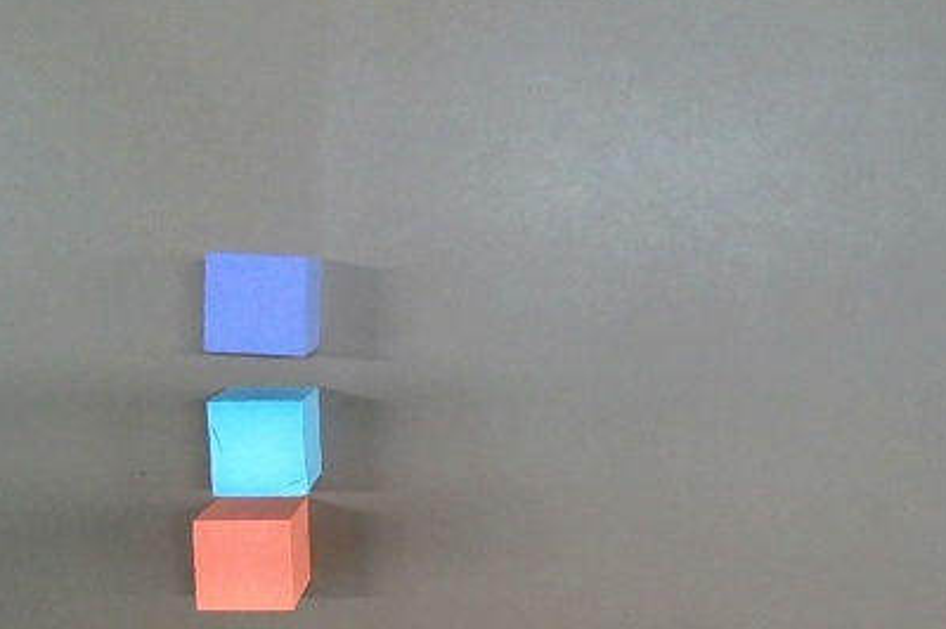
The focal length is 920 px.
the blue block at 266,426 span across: 0.067 meters
